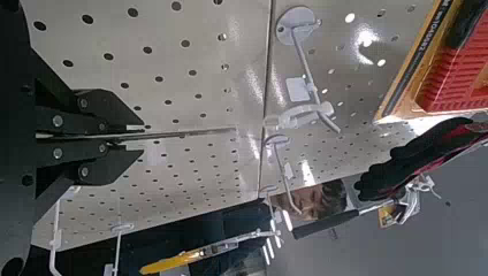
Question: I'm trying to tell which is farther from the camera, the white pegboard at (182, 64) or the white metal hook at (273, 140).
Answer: The white metal hook.

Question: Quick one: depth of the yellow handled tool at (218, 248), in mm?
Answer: 423 mm.

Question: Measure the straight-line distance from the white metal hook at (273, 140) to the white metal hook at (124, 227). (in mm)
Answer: 323 mm.

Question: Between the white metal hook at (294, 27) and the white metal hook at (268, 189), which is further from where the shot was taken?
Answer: The white metal hook at (268, 189).

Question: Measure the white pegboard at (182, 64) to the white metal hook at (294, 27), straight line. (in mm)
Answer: 97 mm.

